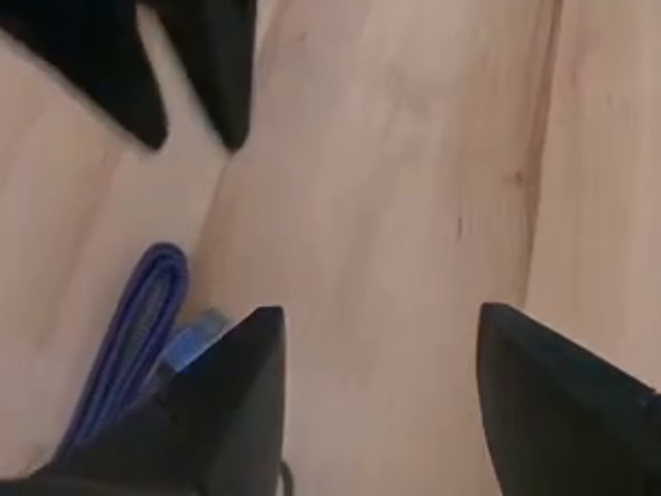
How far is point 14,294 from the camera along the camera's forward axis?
0.294 metres

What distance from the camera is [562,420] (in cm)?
7.8

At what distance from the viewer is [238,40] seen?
184mm

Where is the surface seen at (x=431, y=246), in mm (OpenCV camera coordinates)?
(43, -1, 300)

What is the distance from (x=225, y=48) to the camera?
17.7cm

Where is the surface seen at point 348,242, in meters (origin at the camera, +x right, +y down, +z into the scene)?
(0.008, -0.003, 0.301)

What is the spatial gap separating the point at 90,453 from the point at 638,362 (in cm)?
26.4

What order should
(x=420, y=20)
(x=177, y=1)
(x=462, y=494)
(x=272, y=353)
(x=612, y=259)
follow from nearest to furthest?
(x=272, y=353) < (x=177, y=1) < (x=462, y=494) < (x=612, y=259) < (x=420, y=20)

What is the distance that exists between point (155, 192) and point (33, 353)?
8.4 cm

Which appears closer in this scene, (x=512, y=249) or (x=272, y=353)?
(x=272, y=353)

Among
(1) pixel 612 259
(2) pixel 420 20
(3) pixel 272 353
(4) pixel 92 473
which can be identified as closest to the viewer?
(4) pixel 92 473

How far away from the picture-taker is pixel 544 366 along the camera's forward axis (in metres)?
0.083

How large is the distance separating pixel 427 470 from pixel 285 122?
6.34 inches

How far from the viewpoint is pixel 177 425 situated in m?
0.067

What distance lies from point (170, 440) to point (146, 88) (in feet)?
0.547

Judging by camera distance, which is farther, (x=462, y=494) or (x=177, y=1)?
(x=462, y=494)

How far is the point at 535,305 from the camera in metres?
0.291

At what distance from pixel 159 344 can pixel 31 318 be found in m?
0.056

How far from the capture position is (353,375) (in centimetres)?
28.1

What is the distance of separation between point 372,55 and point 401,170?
0.207 ft

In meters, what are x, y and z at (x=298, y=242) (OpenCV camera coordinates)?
(-0.014, -0.003, 0.301)

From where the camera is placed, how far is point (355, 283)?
0.294 m

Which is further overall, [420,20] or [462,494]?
[420,20]
